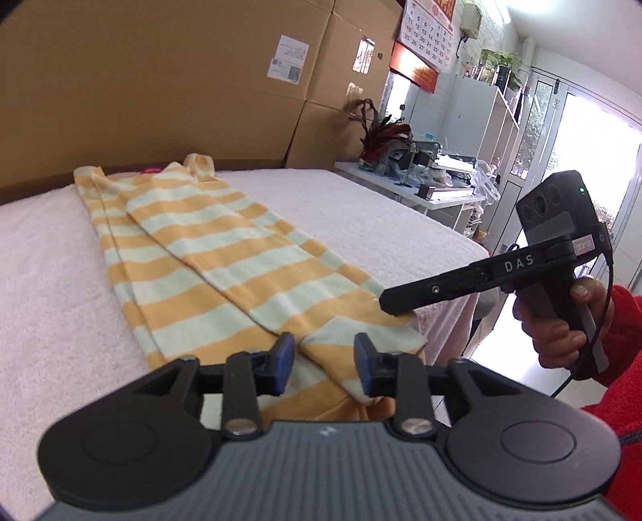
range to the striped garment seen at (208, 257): 0.233 m.
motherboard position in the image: No motherboard in this image.
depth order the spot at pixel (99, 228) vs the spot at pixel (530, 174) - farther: The spot at pixel (530, 174).
